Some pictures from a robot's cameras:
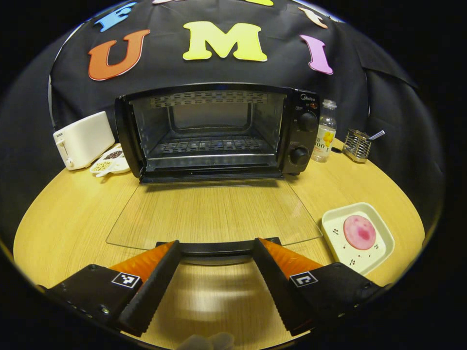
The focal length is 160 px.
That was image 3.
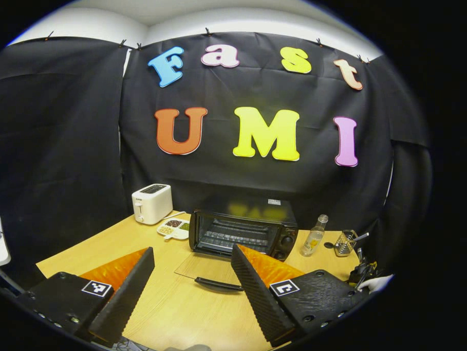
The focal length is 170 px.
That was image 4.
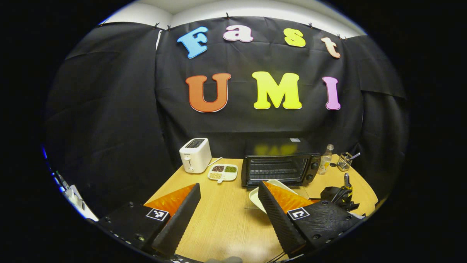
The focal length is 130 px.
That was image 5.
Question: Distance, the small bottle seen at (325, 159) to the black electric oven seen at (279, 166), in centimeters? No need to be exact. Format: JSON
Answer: {"estimate_cm": 26}

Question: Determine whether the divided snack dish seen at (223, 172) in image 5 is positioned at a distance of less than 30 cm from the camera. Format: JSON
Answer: {"estimate": false}

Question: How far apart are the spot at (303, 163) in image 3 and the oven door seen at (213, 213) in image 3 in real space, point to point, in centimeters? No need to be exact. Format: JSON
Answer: {"estimate_cm": 19}

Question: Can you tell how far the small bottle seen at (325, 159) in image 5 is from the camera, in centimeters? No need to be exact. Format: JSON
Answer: {"estimate_cm": 50}

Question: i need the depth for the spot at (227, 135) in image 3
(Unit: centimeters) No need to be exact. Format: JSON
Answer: {"estimate_cm": 42}

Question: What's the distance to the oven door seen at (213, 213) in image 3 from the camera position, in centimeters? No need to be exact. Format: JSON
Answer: {"estimate_cm": 23}

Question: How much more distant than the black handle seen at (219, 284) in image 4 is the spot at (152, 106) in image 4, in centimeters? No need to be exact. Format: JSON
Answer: {"estimate_cm": 48}

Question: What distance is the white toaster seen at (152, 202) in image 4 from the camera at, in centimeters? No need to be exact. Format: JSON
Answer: {"estimate_cm": 63}

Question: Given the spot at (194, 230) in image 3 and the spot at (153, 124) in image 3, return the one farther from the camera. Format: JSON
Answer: {"estimate": "spot at (153, 124) in image 3"}

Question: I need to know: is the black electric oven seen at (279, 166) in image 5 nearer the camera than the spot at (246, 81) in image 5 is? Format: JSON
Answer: {"estimate": true}

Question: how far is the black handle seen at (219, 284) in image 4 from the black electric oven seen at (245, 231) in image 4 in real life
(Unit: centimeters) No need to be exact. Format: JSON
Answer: {"estimate_cm": 29}

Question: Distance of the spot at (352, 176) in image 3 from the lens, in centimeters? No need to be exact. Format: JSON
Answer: {"estimate_cm": 32}

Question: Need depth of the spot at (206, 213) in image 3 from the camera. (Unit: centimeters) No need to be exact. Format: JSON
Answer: {"estimate_cm": 23}

